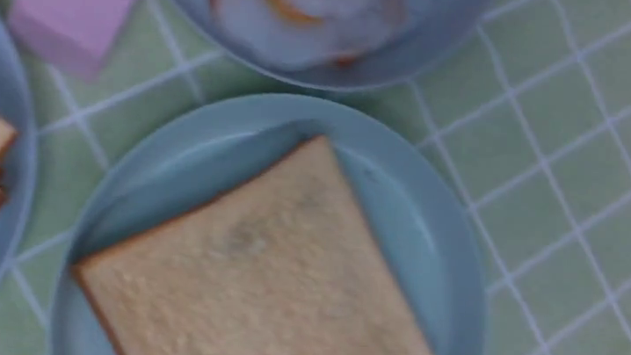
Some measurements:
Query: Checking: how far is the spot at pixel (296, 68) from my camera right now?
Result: 13.3 in
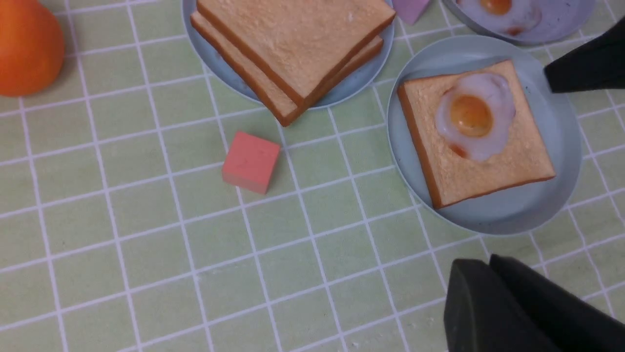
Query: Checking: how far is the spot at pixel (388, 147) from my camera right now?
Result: 15.5 in
